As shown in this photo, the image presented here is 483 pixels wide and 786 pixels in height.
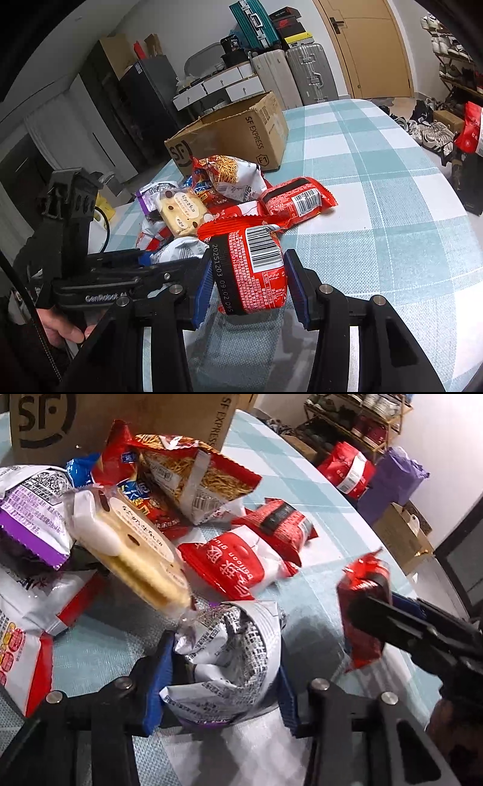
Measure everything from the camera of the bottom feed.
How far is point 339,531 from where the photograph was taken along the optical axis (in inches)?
11.02

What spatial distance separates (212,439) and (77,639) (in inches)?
7.75

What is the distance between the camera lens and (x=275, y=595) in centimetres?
18.0

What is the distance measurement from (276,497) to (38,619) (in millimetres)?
259

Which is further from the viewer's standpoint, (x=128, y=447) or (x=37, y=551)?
(x=128, y=447)

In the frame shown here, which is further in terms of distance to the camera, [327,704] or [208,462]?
[208,462]

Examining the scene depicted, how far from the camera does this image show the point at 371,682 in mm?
170

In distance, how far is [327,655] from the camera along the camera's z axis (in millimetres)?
168

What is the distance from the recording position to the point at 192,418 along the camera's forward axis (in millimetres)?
162

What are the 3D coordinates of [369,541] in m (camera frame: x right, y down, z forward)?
(0.184, -0.066, 0.304)

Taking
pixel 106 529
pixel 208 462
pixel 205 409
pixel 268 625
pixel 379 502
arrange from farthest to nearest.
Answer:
pixel 379 502 → pixel 205 409 → pixel 208 462 → pixel 268 625 → pixel 106 529

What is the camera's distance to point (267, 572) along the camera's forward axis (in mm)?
157

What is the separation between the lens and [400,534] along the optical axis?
102.1 centimetres

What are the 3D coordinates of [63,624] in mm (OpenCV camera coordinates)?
(-90, 19, 98)

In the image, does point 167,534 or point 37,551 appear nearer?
point 37,551

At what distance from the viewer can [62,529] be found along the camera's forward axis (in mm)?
75

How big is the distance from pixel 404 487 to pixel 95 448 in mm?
1443

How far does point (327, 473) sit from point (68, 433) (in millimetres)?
963

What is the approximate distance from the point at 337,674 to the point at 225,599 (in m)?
0.100

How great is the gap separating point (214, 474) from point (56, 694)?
0.141 metres

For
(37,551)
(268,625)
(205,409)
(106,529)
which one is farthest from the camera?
(205,409)

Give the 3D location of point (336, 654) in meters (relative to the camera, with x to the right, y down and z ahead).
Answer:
(0.074, 0.051, 0.171)

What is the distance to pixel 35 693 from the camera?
76 millimetres
